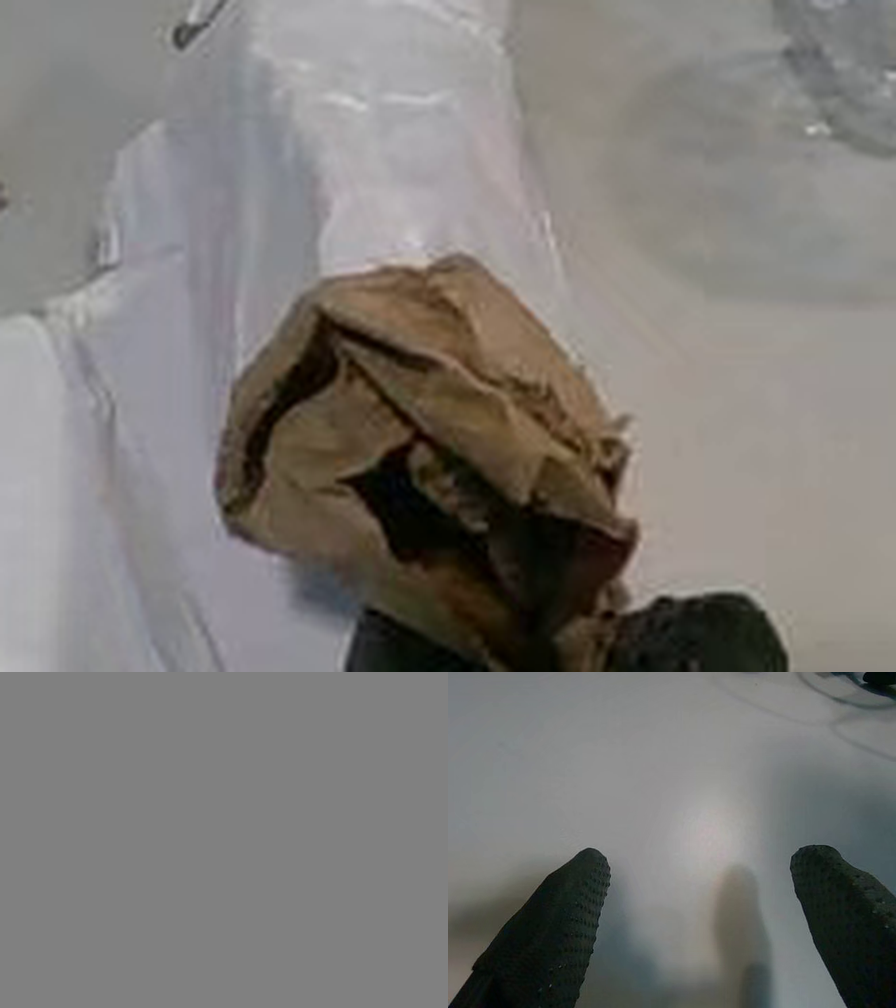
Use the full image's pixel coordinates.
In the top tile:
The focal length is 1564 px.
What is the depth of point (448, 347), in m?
0.08
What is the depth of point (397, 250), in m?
0.10
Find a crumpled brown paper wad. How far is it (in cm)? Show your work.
Position in the image: (428, 443)
Edges: (265, 346), (635, 551)
Span in pixels = √((635 − 265)² + (551 − 346)²) = 423 px
True span ≈ 2.2 cm
Distance = focal length × true span ÷ span in pixels = 1564 × 2.2 ÷ 423 = 8.1 cm
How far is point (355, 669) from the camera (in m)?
0.09
